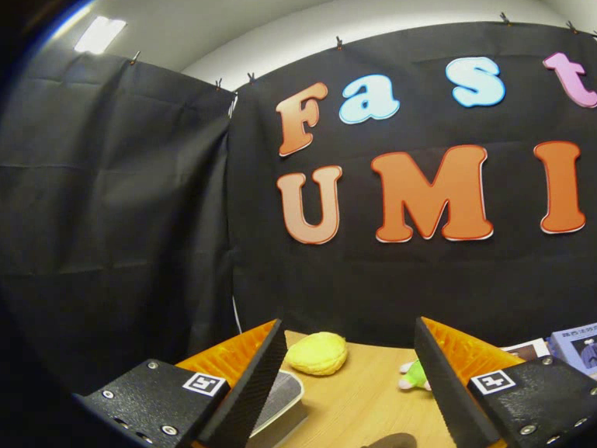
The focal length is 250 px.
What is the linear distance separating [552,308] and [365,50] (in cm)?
129.9

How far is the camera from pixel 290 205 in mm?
1008

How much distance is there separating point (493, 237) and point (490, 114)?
43.7 centimetres

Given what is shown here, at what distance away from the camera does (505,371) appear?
0.182ft

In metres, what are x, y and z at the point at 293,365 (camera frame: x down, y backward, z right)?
(0.426, -0.579, -0.034)

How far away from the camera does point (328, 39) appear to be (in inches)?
37.85

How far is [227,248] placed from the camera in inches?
45.36

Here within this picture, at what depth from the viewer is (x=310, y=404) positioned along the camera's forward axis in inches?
17.91

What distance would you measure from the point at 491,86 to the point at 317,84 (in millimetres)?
705

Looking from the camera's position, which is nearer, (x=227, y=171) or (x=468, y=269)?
(x=468, y=269)

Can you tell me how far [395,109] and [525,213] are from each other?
57.3 centimetres

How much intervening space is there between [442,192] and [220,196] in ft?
3.110

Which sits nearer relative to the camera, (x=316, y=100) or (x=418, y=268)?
(x=418, y=268)

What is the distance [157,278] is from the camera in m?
0.861

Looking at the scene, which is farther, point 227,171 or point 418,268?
point 227,171

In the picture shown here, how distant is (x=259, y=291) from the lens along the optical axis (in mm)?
1125

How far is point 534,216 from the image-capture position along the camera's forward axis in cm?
47.6

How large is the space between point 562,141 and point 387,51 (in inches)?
29.93

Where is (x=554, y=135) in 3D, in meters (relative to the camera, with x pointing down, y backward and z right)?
(-0.303, -0.409, 0.726)

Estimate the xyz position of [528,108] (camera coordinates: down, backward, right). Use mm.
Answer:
(-413, -453, 671)

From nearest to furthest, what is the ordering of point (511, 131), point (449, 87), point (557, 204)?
point (557, 204), point (511, 131), point (449, 87)

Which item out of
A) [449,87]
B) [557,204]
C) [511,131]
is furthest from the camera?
[449,87]

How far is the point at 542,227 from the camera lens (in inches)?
18.12
